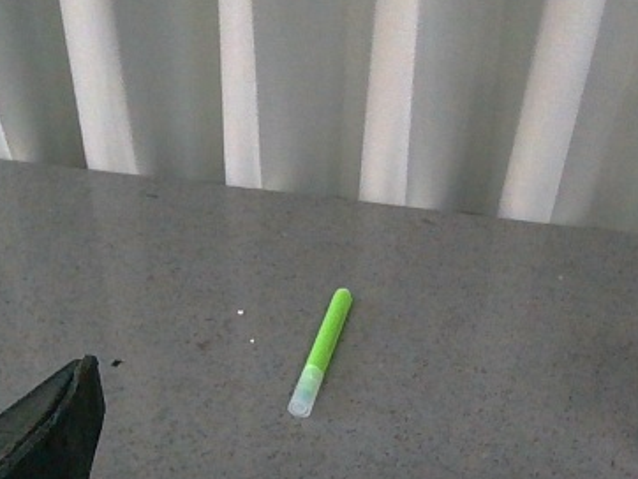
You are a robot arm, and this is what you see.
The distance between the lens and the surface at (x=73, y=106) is 0.755 metres.
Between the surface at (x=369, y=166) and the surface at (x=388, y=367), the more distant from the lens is the surface at (x=369, y=166).
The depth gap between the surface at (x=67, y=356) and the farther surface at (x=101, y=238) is 0.140 metres.
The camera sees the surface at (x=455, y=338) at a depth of 0.542 metres.
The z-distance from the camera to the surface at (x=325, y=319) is 0.541 metres.
